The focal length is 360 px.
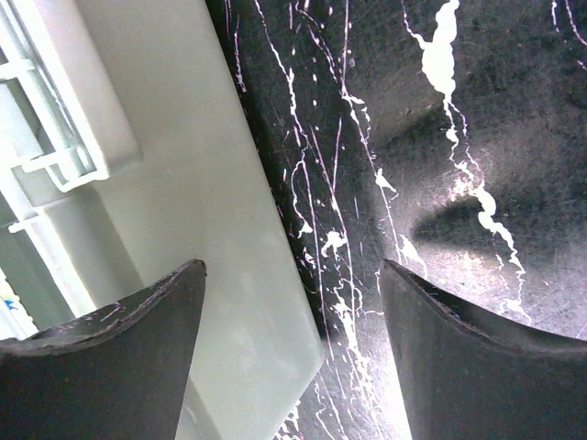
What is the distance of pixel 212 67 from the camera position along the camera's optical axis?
16.2 cm

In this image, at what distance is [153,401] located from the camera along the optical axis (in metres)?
0.095

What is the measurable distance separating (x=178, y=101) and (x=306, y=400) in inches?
9.71

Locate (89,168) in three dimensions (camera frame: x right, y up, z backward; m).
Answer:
(-0.061, 0.016, -0.105)

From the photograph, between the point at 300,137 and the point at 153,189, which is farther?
the point at 300,137

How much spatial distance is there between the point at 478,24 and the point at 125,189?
0.420 feet

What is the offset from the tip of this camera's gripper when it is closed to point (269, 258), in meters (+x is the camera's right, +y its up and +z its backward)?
(-0.013, 0.001, -0.042)

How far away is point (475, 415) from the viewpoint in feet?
0.233

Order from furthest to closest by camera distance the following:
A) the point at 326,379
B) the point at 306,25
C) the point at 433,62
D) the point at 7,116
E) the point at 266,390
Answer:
the point at 326,379
the point at 266,390
the point at 306,25
the point at 433,62
the point at 7,116

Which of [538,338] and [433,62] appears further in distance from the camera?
[433,62]

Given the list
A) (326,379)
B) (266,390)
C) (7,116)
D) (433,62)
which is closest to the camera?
(7,116)

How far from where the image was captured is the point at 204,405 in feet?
0.500

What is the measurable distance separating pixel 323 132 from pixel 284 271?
0.081m

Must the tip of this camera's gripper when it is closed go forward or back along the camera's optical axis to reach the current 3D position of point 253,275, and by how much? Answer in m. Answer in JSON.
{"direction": "forward", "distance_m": 0.032}

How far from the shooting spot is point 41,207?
4.23 inches

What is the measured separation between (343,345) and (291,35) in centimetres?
17.5

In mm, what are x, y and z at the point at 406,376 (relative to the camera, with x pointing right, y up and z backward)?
(35, -49, -114)

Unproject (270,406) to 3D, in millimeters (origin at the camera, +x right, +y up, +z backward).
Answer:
(-14, -96, -187)

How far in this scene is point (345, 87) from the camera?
0.479 feet

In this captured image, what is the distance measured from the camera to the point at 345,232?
0.181 metres

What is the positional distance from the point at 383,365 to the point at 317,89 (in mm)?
155

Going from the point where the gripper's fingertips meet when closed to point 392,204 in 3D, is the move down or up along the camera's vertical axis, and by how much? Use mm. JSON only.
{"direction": "up", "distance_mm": 28}

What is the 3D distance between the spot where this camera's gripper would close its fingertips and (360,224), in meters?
0.044

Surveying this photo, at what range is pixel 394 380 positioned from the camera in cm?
20.7

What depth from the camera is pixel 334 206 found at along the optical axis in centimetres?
17.8

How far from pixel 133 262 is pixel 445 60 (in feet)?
0.423

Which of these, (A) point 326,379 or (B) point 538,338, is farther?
(A) point 326,379
